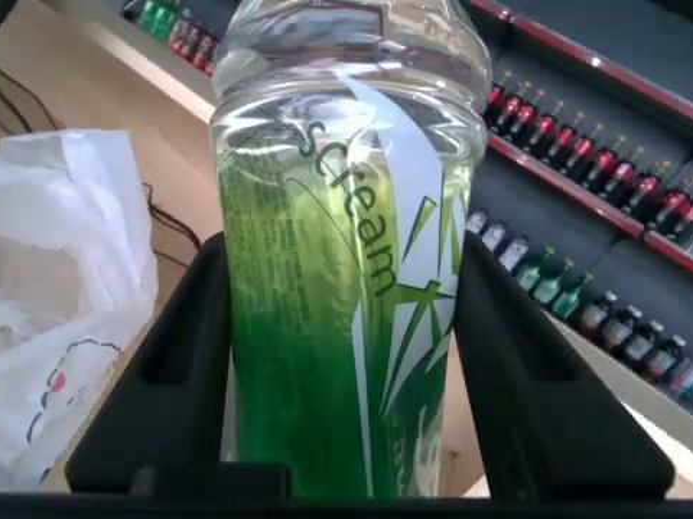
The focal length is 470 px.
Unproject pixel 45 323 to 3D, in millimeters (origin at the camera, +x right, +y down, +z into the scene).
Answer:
(-201, 43, 301)

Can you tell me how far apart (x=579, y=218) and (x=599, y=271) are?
0.221 m

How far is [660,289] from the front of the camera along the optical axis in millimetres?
1840

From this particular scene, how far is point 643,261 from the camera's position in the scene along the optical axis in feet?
6.052

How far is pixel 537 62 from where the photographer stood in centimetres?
190.2

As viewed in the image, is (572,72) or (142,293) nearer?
(142,293)

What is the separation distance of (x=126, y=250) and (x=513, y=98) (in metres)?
1.797

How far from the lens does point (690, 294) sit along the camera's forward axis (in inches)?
70.98

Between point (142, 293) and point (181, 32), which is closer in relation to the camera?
point (142, 293)

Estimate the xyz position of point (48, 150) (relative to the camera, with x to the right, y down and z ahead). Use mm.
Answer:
(-174, -64, 264)

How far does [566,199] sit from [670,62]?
599 mm

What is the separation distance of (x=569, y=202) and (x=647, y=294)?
44.1 centimetres

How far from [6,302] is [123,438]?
0.300 metres

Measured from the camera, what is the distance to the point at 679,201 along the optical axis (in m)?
1.660

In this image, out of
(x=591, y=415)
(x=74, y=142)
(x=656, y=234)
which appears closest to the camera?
(x=591, y=415)

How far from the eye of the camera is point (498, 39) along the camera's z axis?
1.896 m

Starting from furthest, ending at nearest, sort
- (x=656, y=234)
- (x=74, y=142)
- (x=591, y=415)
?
1. (x=656, y=234)
2. (x=74, y=142)
3. (x=591, y=415)

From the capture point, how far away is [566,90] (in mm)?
1886

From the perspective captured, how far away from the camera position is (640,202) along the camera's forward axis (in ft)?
5.618

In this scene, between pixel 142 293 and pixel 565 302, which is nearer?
pixel 142 293

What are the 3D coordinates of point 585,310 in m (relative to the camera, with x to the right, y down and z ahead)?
(0.855, 0.185, 1.775)

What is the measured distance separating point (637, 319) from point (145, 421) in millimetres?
1955

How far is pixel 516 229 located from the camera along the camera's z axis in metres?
2.026
